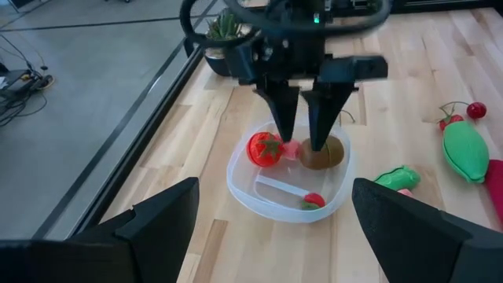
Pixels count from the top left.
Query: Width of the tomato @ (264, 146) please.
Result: 5.4 cm wide.
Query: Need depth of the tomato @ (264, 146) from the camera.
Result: The depth is 38.0 cm.
